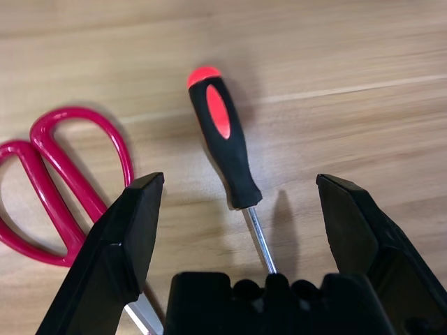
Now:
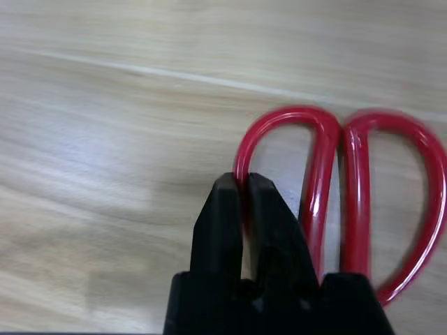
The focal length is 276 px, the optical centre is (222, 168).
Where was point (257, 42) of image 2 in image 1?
out of view
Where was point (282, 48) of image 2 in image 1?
[13, 105]
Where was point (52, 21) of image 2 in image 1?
out of view
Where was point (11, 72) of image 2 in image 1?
out of view
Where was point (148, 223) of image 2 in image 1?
out of view
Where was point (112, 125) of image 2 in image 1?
out of view
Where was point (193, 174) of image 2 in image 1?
out of view
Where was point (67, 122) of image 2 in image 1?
out of view
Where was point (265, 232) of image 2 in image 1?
on the gripper
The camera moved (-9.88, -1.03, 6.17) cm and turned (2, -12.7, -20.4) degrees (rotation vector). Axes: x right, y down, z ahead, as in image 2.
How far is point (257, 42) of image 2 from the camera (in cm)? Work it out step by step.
Same point in image 1: out of view, so can't triangulate
Depth by eye ≈ 13.5 cm
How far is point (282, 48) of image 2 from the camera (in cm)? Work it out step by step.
Same point in image 1: (13, 105)
Lens distortion: small
Corrected for the turn = (13, 105) rotated by (-2, 12.7, 20.4) degrees = (125, 71)
Shift in x = 125 - 282 = -157 px
Pixels from centre = 125 - 222 = -97 px
Depth = (focal length * move right - pixels from centre * move ahead) / shift = (276 * (-9.88) - (-97) * 6.17) / (-157) = (-2726.88 - (-598.49)) / (-157) = -2128.39 / (-157) = 13.6 cm
